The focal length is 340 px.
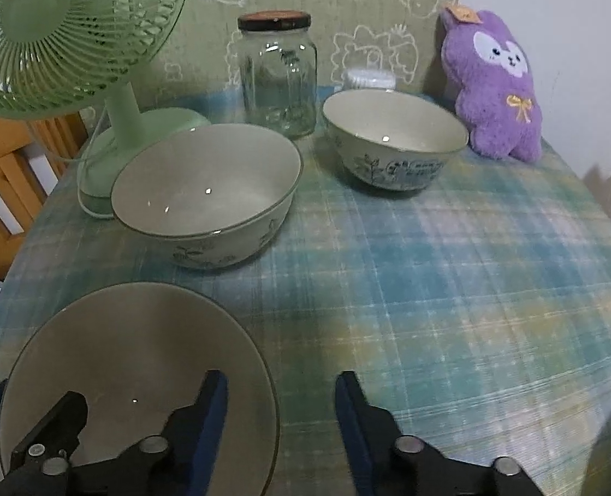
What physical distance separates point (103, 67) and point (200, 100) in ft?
0.801

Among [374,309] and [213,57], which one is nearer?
[374,309]

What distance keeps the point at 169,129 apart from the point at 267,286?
23.7 centimetres

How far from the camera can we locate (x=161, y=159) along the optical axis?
22.9 cm

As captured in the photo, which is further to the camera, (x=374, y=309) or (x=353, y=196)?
(x=353, y=196)

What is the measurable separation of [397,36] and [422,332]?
0.400 metres

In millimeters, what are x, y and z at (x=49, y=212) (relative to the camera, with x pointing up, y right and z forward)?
(50, -276, 289)

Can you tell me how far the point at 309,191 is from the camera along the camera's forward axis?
296mm

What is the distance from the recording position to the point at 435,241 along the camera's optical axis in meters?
0.260

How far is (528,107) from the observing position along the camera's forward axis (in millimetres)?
325

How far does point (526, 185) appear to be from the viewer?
1.081 feet

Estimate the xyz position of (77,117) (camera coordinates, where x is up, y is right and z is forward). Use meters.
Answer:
(0.215, -0.336, 0.400)

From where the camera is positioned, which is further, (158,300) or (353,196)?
(353,196)

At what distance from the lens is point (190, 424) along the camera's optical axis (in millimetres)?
78

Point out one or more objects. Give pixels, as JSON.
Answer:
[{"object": "green fan", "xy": [59, 20]}]

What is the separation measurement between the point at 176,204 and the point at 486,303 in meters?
0.239

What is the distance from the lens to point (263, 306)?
216mm

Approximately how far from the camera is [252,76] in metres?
0.298
